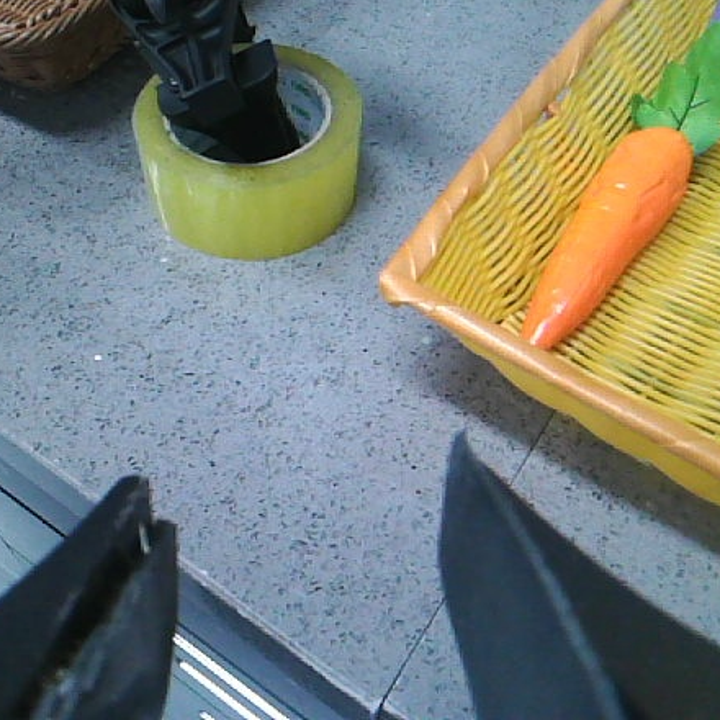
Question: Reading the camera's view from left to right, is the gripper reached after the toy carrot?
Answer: no

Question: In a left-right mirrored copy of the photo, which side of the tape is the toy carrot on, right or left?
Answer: left

